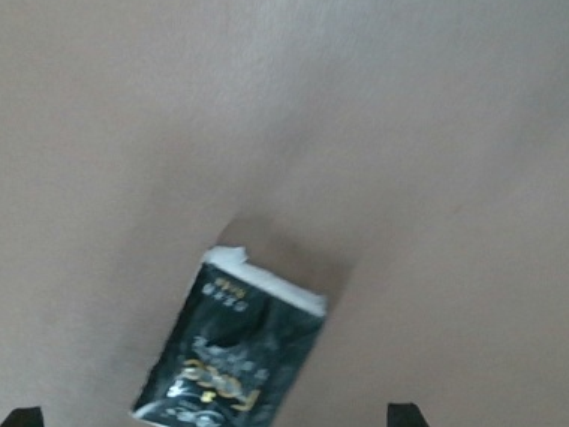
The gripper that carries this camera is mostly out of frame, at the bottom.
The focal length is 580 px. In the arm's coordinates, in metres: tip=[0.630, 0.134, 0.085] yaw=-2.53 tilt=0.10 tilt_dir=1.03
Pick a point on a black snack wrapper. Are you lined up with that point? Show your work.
Black snack wrapper: at (240, 343)
Going straight down, the gripper lands at: (239, 338)
Gap right in the image: about 0.000 m
Gap up in the image: about -0.001 m
Image right, in the arm's axes = (cos(yaw), sin(yaw)) = (cos(-2.53), sin(-2.53)) = (-0.819, -0.574)
Image up, in the arm's axes = (-sin(yaw), cos(yaw)) = (0.574, -0.819)
Move = gap right * image right + gap up * image up = 0.000 * (-0.819, -0.574) + (-0.001) * (0.574, -0.819) = (-0.001, 0.001) m
New position = tip + move = (0.630, 0.134) + (-0.001, 0.001) = (0.629, 0.135) m
Distance to move = sqrt((-0.001)^2 + 0.001^2) = 0.001 m
Lined up (within 0.02 m)? 0.001 < 0.02, so yes
